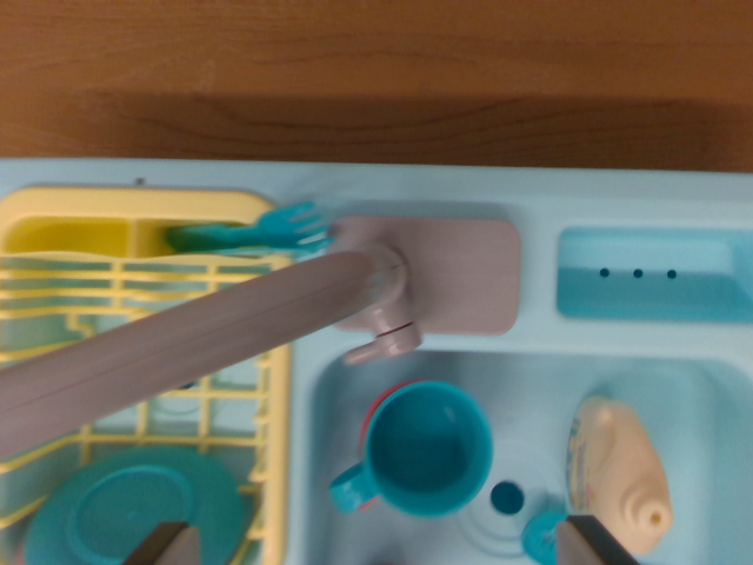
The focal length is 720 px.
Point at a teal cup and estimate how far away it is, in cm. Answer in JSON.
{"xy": [427, 441], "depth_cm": 36.2}
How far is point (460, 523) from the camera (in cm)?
38.4
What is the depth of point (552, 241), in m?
0.32
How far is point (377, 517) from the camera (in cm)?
38.2
